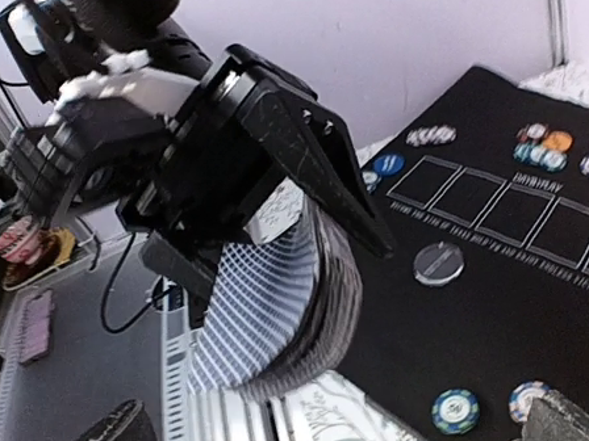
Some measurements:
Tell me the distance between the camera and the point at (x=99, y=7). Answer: approximately 176 mm
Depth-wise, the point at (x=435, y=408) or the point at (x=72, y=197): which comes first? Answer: the point at (x=72, y=197)
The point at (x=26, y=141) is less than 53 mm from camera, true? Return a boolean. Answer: false
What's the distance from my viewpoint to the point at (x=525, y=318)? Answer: approximately 425 mm
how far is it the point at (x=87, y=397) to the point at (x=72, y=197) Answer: approximately 574 mm
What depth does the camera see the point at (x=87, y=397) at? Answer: approximately 571 mm
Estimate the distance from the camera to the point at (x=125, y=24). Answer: approximately 188 mm
